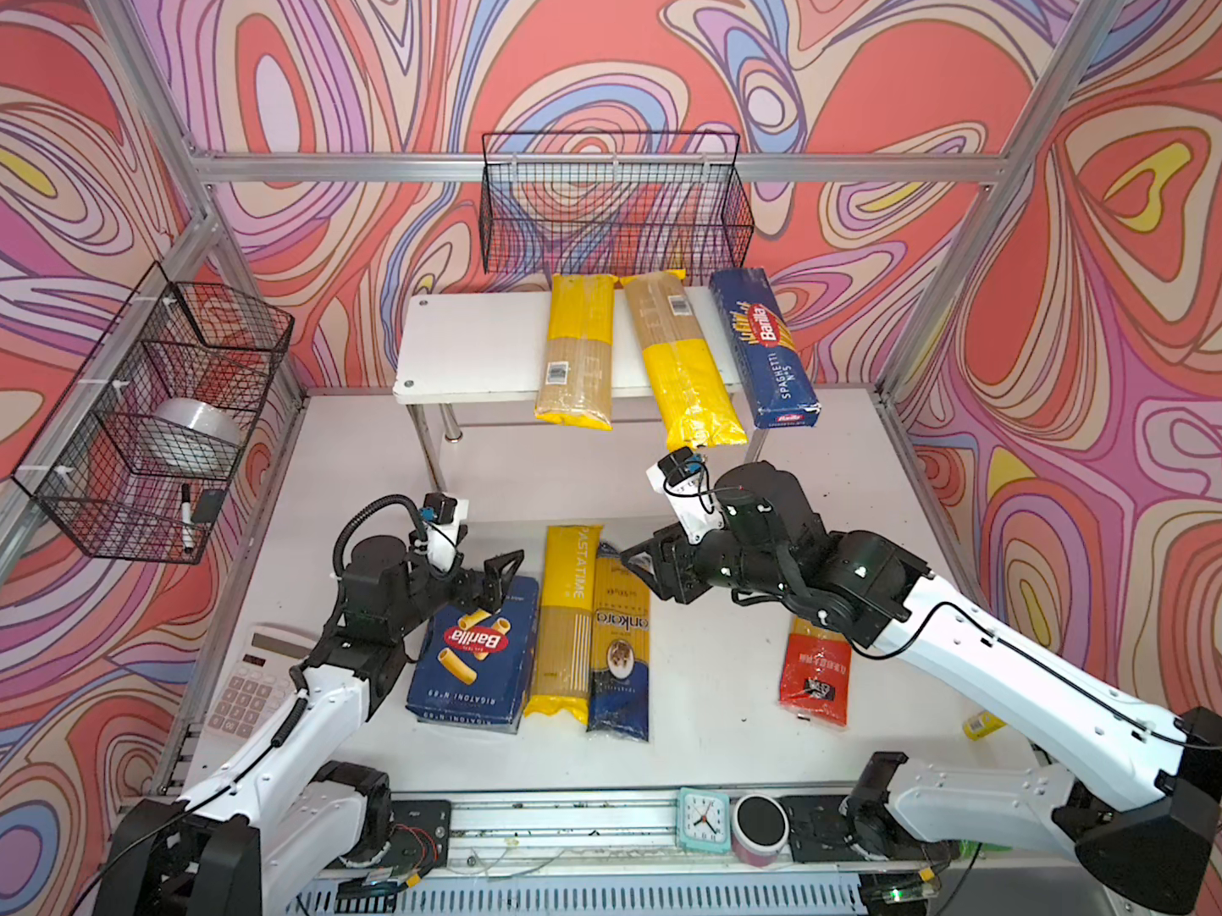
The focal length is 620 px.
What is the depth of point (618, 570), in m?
0.959
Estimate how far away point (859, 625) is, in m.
0.492
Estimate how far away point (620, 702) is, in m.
0.840
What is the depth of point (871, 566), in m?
0.499
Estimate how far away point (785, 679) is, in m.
0.870
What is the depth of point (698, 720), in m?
0.836
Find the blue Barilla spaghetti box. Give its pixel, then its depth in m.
(782, 396), 0.690 m
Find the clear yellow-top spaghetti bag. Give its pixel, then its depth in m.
(577, 390), 0.724 m
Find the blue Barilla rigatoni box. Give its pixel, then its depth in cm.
(471, 671), 81.2 cm
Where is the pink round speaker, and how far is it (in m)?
(760, 824), 0.709 m
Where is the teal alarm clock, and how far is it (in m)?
(703, 814), 0.748 m
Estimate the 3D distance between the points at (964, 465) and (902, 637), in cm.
73.5
